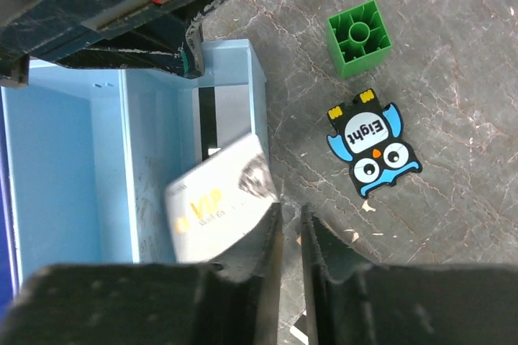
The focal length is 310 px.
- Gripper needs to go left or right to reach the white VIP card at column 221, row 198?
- Left.
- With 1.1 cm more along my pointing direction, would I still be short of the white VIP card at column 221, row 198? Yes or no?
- Yes.
